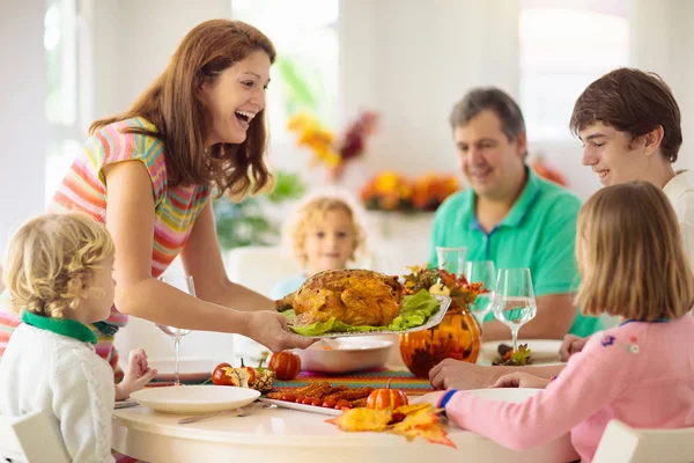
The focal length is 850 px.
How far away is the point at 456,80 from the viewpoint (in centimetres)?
568

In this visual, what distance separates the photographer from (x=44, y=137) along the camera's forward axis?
3.73m

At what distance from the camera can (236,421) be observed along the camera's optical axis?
63.6 inches

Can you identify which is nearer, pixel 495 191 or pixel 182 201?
pixel 182 201

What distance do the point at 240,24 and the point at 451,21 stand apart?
3667 mm

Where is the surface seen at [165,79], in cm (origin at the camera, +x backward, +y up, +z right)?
(-220, 39, -47)

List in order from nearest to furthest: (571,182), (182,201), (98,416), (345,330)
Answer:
(98,416) → (345,330) → (182,201) → (571,182)

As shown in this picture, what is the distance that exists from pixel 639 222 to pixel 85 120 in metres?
3.62

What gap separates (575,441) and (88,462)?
0.89 meters

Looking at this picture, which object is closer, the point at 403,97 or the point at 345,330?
the point at 345,330

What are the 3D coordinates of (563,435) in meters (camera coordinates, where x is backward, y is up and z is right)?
(-1.59, -0.38, 0.40)

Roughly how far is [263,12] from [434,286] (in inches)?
153

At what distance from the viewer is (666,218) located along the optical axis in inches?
59.0

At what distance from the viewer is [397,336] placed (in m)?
2.57

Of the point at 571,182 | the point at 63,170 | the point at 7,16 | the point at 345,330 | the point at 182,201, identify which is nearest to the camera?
the point at 345,330

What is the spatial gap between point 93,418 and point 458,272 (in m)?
1.12

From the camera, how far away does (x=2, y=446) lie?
61.3 inches

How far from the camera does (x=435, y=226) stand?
3852 mm

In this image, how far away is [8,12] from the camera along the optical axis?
348 centimetres

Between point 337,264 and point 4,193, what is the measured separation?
4.71 ft

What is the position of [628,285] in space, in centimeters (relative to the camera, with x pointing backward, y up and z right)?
(-148, -9, 49)

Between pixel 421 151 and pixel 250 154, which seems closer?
pixel 250 154

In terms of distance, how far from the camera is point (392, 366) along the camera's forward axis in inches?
94.3
